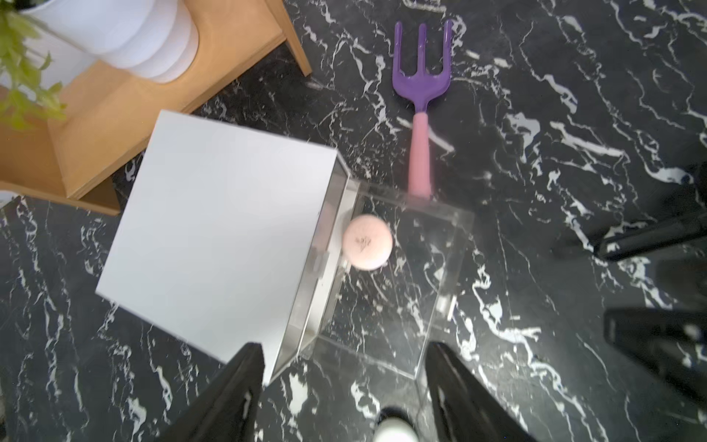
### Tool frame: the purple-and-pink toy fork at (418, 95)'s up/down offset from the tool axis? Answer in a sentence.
Relative to where the jaws point in the wrist view, the purple-and-pink toy fork at (418, 95) is 3.0 in up.

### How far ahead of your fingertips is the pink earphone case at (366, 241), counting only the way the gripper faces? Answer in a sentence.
Counting only the direction the gripper points, the pink earphone case at (366, 241) is ahead of the jaw tips by 5.4 in.

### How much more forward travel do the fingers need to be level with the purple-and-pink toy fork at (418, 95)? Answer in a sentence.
Along where the gripper points, the separation between its tips and the purple-and-pink toy fork at (418, 95) is 10.8 in.

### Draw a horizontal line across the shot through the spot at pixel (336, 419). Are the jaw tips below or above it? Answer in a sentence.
In the shot, the jaw tips are above the spot at pixel (336, 419).

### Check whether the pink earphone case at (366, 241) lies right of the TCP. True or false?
true

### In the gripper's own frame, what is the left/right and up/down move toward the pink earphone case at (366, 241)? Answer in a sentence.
The in-plane displacement from the gripper axis to the pink earphone case at (366, 241) amounts to 0.8 in right and 1.5 in down.

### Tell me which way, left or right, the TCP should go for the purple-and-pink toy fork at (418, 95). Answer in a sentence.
The purple-and-pink toy fork at (418, 95) lies to the gripper's right.

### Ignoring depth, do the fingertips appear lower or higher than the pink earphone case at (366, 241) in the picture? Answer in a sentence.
In the picture, the fingertips appear lower than the pink earphone case at (366, 241).

